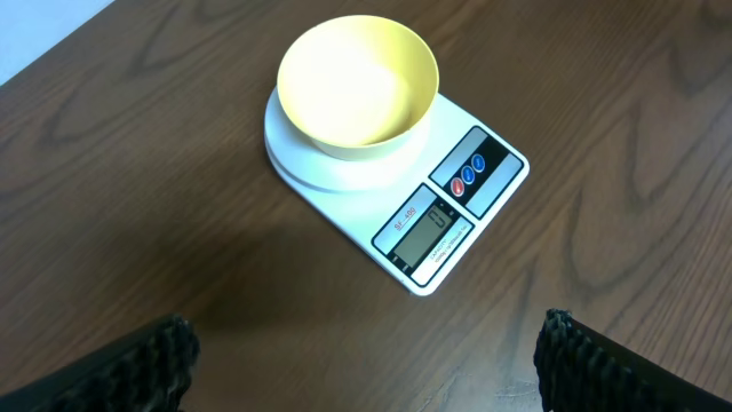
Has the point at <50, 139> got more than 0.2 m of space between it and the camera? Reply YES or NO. YES.
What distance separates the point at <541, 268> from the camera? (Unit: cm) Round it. 30 cm.
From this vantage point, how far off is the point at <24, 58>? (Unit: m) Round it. The camera is 0.39 m from the point at <24, 58>.
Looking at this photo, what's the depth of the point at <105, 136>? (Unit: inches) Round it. Looks like 14 in.
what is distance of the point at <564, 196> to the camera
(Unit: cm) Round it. The camera is 32 cm from the point at <564, 196>.
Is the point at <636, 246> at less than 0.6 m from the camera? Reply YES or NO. YES.
